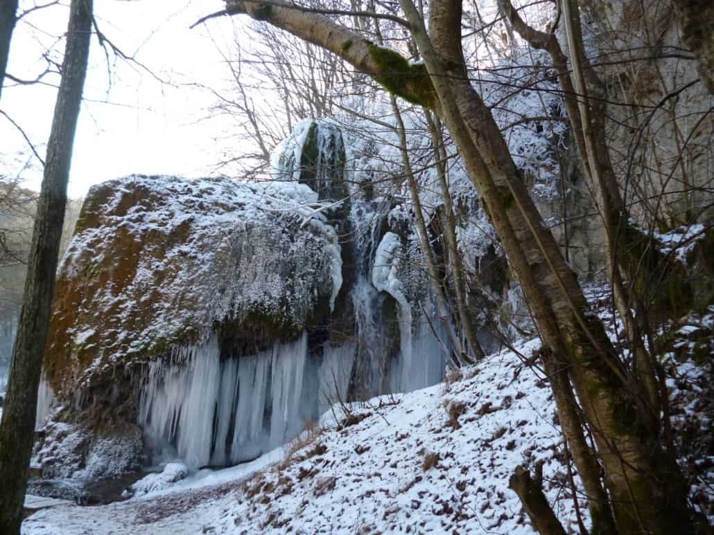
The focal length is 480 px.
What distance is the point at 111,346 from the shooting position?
7469 mm

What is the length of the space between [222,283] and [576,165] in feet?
19.7

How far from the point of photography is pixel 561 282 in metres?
1.66

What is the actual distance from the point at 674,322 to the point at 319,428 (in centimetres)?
463

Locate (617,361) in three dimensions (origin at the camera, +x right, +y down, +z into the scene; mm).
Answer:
(849, 307, 1575)

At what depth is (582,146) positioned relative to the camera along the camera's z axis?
104 inches

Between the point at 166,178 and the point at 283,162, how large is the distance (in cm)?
254

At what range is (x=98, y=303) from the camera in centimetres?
779

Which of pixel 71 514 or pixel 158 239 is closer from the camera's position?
pixel 71 514

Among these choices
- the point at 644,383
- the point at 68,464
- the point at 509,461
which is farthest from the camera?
the point at 68,464

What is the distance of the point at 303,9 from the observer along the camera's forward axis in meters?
2.29

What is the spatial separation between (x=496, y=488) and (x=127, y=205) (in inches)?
308

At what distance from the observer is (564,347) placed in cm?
169

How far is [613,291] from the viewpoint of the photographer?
1.56 metres

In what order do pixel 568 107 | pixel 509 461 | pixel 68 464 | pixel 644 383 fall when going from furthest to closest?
pixel 68 464 > pixel 509 461 > pixel 568 107 > pixel 644 383

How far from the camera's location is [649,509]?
4.93 ft

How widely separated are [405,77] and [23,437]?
3.89m

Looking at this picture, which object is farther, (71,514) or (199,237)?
(199,237)

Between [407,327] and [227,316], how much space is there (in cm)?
333

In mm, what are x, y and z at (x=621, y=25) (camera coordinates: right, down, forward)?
(2975, -2729, 5434)

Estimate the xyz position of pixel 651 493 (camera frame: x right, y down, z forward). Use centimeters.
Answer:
(92, 70, 151)

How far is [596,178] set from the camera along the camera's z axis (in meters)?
1.74

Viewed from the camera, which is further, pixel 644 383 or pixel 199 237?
pixel 199 237
